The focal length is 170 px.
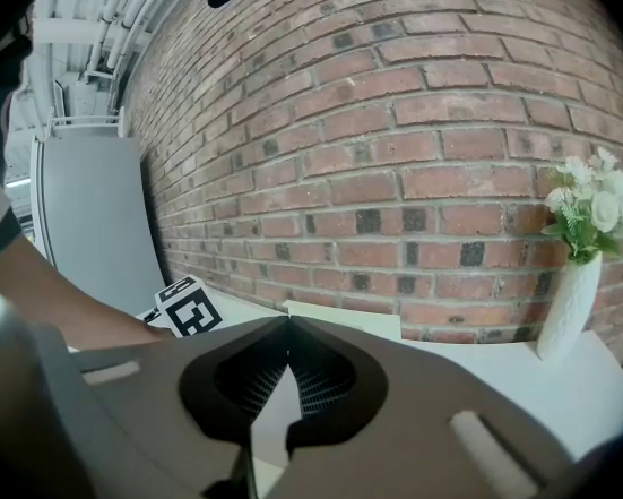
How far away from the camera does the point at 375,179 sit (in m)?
0.265

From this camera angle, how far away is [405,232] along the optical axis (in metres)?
0.272

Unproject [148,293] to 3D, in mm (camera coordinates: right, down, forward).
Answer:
(-817, 244, 641)

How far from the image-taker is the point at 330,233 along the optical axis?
0.329 meters

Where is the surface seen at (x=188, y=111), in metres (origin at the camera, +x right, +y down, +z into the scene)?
(-0.419, -0.477, 0.393)

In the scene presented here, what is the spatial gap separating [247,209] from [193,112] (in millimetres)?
414

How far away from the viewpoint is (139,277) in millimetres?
599

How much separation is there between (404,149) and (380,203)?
0.310 feet

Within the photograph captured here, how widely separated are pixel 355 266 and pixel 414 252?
0.356ft

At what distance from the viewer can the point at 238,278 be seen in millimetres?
501

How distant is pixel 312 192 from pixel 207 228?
0.395 m

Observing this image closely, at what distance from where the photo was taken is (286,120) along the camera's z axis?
28.8cm

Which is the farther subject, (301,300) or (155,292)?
(155,292)

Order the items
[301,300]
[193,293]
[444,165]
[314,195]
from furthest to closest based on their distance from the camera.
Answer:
[301,300] > [314,195] > [444,165] > [193,293]

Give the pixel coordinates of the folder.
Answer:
(349, 324)

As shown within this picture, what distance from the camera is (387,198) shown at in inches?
10.54

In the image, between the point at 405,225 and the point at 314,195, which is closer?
the point at 405,225

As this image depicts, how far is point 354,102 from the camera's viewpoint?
0.231m
